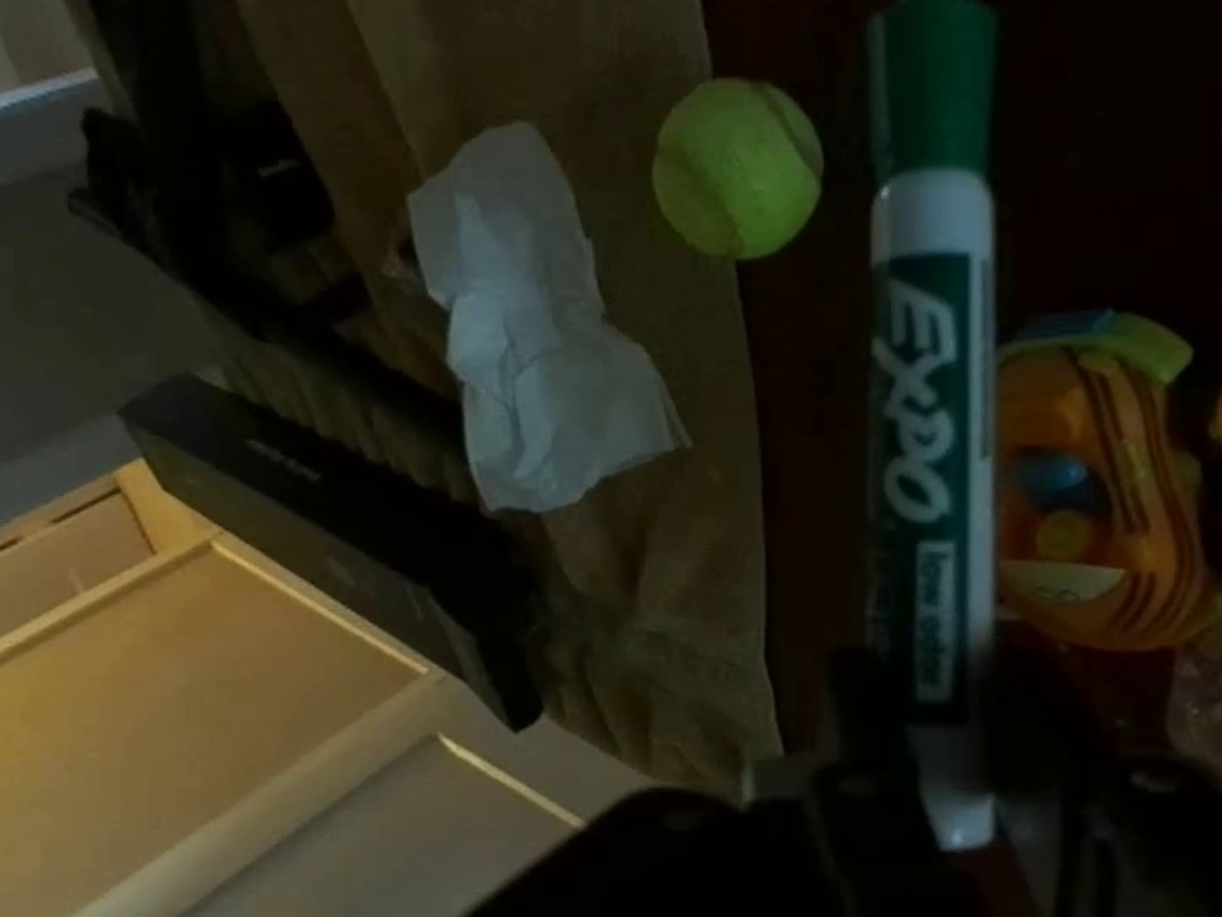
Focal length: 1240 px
Question: Work out how far the tennis ball near (735, 141) is from the camera's viewpoint. Roughly is fine.
Answer: 427 mm.

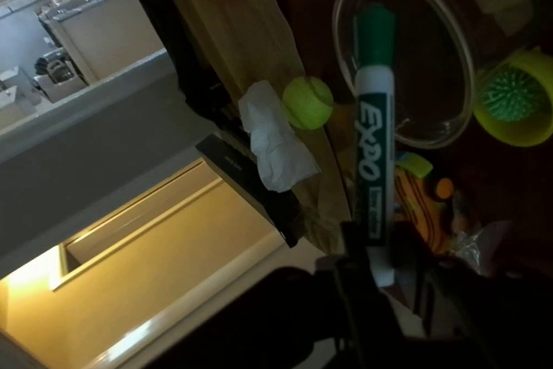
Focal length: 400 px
Question: Work out how far the yellow-green tennis ball near (307, 97) is from the camera's viewpoint. Roughly is fine.
Answer: 466 mm.

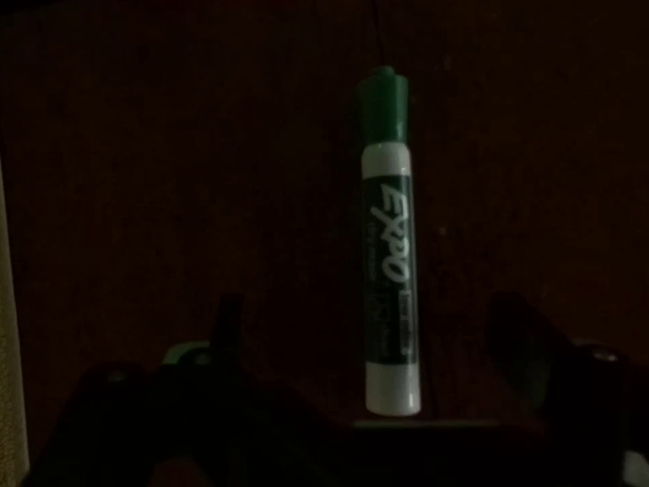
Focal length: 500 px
Question: Work out how far the dark green label near (389, 245) is from the camera's viewpoint. Roughly is fine.
Answer: 167 mm.

